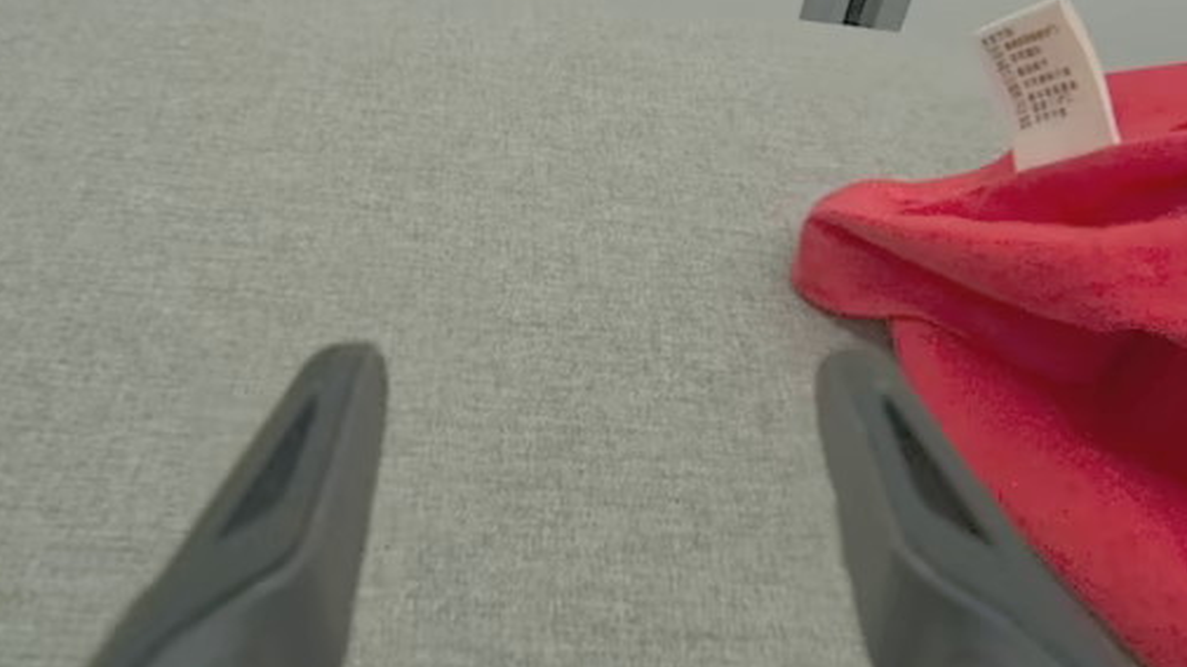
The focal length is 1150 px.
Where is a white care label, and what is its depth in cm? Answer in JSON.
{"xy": [1044, 59], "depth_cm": 22.1}
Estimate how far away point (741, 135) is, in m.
0.320
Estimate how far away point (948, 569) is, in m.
0.078
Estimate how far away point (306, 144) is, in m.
0.283
